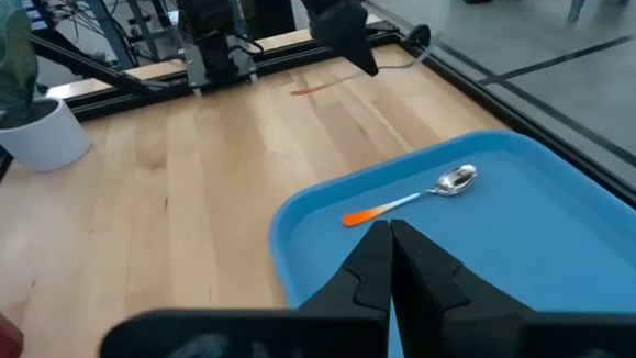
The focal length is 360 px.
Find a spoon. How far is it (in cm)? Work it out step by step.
Pixel: (457, 178)
Opposite edges: (347, 227), (476, 172)
Size in pixels = sqrt((476 - 347)^2 + (227 - 172)^2) = 140 px
Actual size ≈ 16.6 cm
Depth = focal length * actual size / size in pixels = 360 * 16.6 / 140 = 42.7 cm
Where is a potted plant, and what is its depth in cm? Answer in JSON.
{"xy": [45, 140], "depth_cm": 50.7}
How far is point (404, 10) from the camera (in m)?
3.560
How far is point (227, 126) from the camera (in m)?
0.582
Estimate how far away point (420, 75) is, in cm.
65.7
